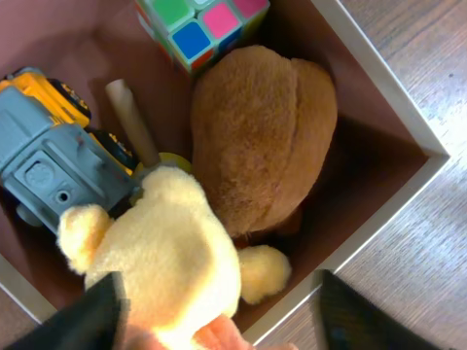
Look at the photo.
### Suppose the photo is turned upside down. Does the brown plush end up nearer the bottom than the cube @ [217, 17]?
no

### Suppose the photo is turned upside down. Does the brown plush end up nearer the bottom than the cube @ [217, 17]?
no

